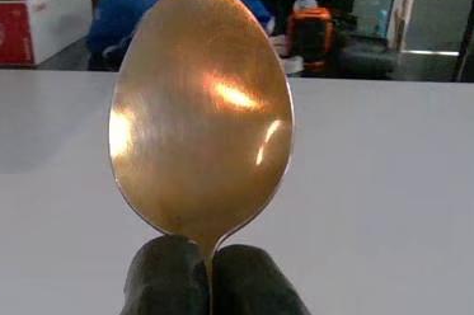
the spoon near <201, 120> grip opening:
4.7 centimeters.
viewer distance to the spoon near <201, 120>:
11.6 centimeters.
